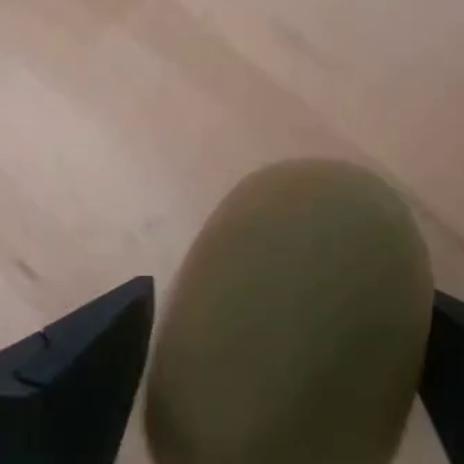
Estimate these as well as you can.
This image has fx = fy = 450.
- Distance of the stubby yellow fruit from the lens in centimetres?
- The stubby yellow fruit sits about 9 cm away.
